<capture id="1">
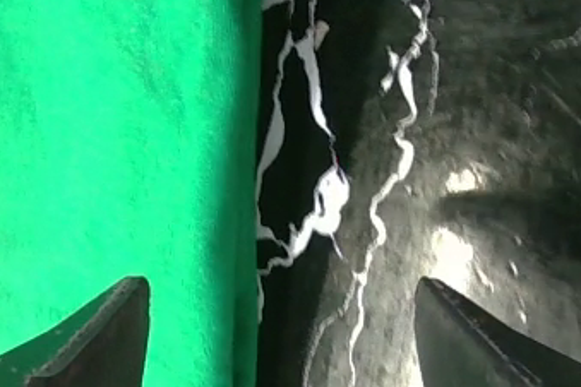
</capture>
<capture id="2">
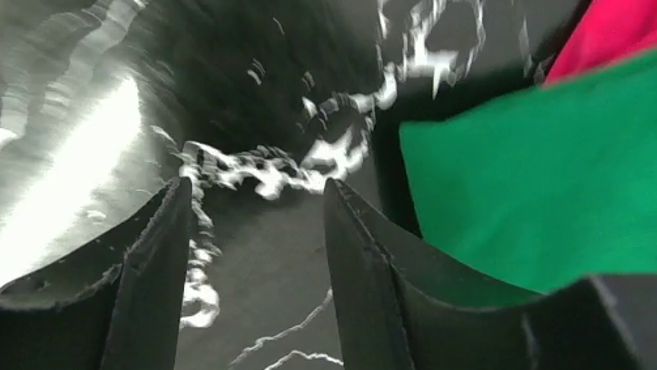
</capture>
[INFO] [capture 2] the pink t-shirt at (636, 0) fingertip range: 5.8 inches
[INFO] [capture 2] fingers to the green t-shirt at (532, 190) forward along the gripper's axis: 0.3 inches
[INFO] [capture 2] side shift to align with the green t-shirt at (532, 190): 3.5 inches to the right
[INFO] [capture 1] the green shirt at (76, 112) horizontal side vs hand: Left
